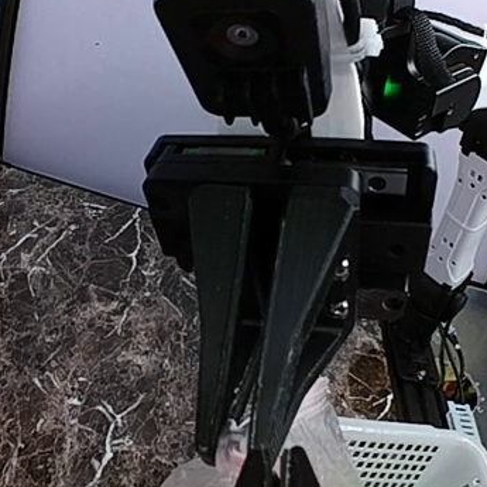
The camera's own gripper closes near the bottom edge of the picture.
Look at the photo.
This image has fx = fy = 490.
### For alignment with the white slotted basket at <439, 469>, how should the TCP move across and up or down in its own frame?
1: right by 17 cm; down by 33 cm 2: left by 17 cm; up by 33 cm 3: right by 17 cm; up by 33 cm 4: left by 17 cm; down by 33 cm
1

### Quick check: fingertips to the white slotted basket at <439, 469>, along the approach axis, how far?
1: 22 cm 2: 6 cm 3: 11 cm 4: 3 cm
1

